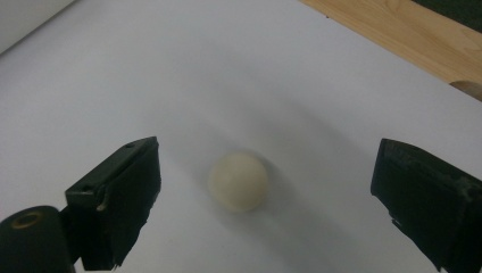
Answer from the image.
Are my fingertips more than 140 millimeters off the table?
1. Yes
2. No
2. No
